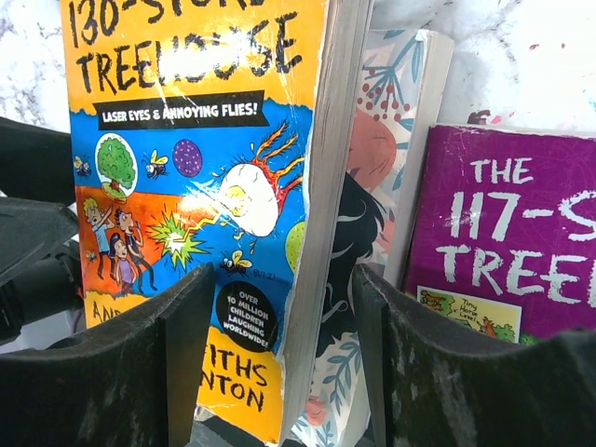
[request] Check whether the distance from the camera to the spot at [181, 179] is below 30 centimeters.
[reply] Yes
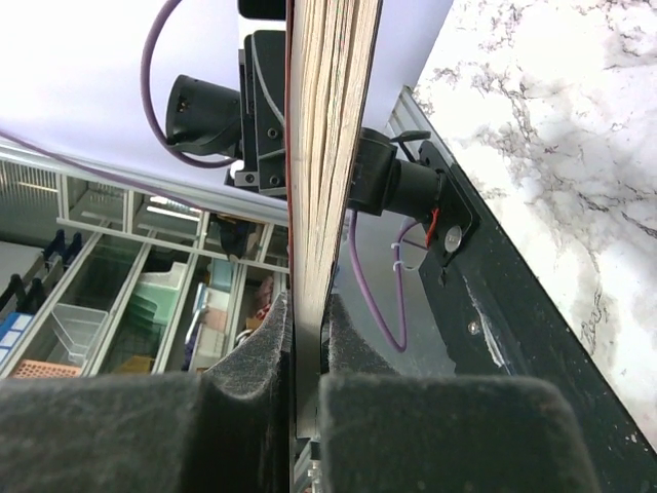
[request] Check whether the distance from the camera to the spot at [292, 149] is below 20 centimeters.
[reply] Yes
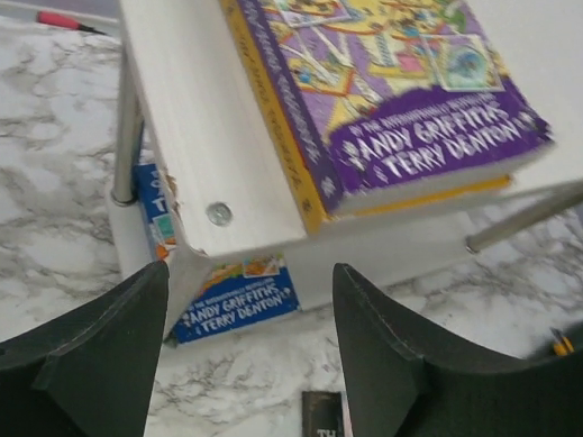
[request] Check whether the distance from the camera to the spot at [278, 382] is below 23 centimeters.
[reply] No
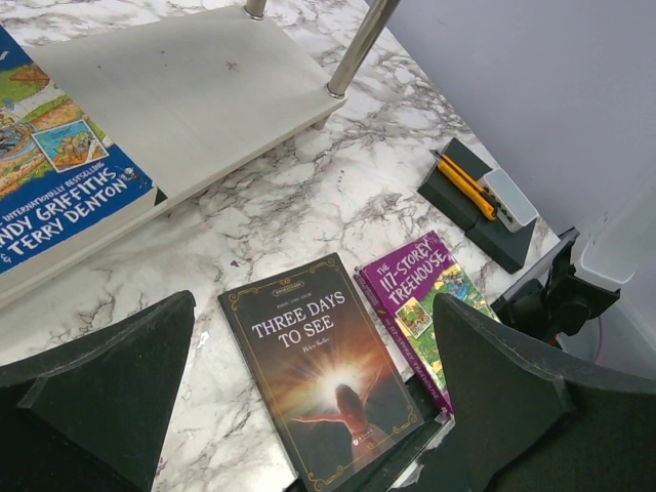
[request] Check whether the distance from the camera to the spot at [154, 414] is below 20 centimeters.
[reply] Yes
